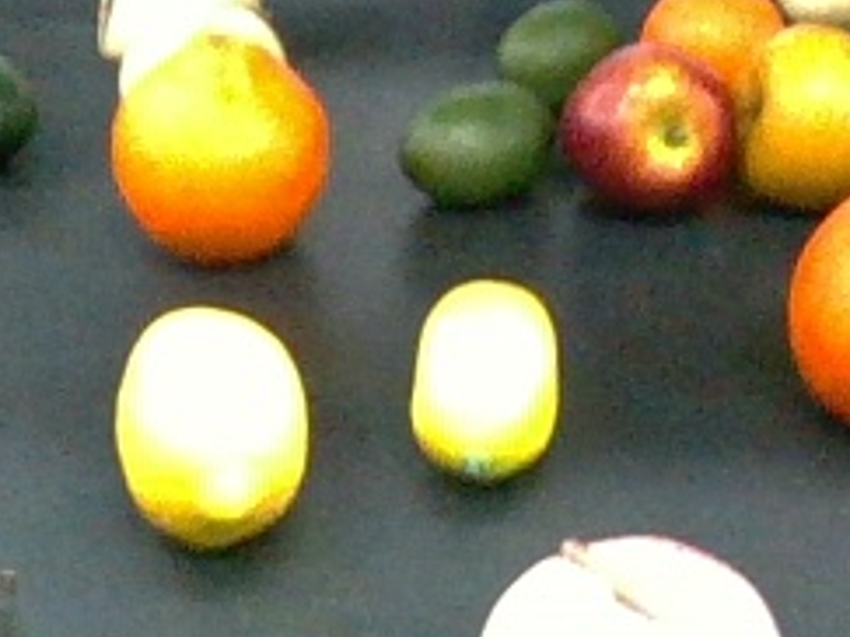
Robot gripper fingers open to 5 inches: is the lemon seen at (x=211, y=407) narrow enough to fit between them?
a. No
b. Yes
b
Give the horizontal direction the lemon has to move in to be centred in the image.
a. left
b. right
b
